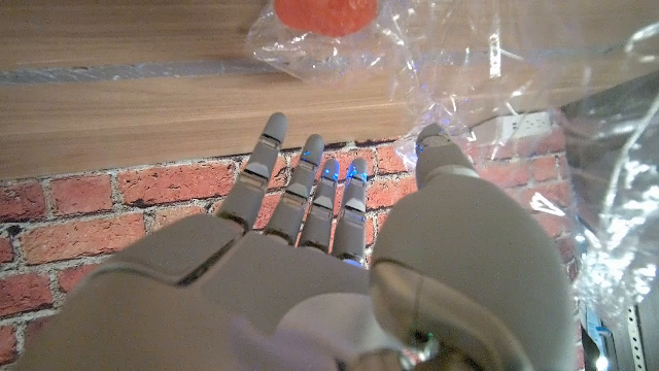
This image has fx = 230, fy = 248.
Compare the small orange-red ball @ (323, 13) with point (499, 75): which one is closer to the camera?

Between the small orange-red ball @ (323, 13) and point (499, 75), the one closer to the camera is the small orange-red ball @ (323, 13).

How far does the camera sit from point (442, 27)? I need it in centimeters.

From the viewpoint of this photo, point (442, 27) is 17.7 centimeters away.

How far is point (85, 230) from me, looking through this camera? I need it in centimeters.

Seen from the camera, point (85, 230) lies at a depth of 38.0 centimeters.

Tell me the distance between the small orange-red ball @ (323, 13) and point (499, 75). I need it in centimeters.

In the real scene, the small orange-red ball @ (323, 13) and point (499, 75) are separated by 25.9 centimeters, point to point.

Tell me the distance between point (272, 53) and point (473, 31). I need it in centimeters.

distance from point (272, 53) to point (473, 31) is roughly 16.6 centimeters

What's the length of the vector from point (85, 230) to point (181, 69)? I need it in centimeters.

The 3D distance between point (85, 230) and point (181, 69) comes to 38.6 centimeters.

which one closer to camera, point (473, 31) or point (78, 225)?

Looking at point (473, 31) and point (78, 225), what sits nearer the lens is point (473, 31).

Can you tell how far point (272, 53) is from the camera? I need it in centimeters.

The scene depth at point (272, 53) is 17.5 centimeters.

